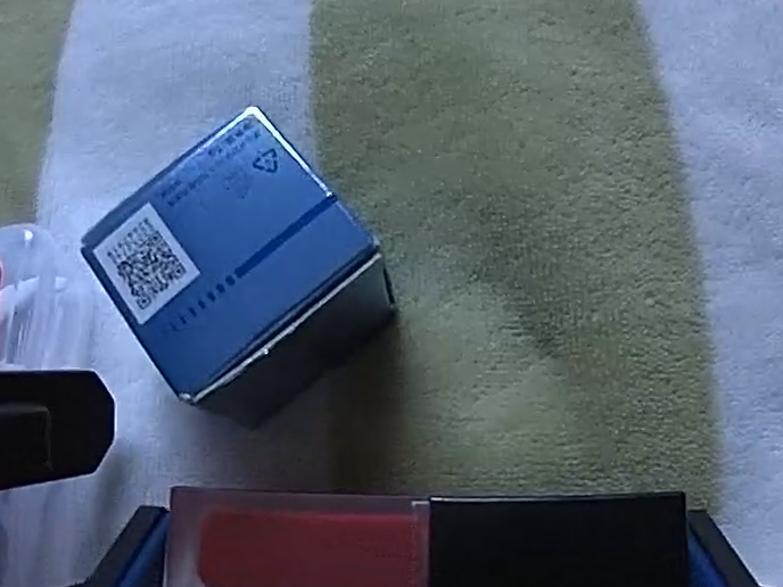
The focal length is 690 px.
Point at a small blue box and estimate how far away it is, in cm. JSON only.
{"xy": [242, 273], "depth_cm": 9.7}
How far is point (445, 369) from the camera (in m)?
0.120
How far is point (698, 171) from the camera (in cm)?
11.7
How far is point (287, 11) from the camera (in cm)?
13.8
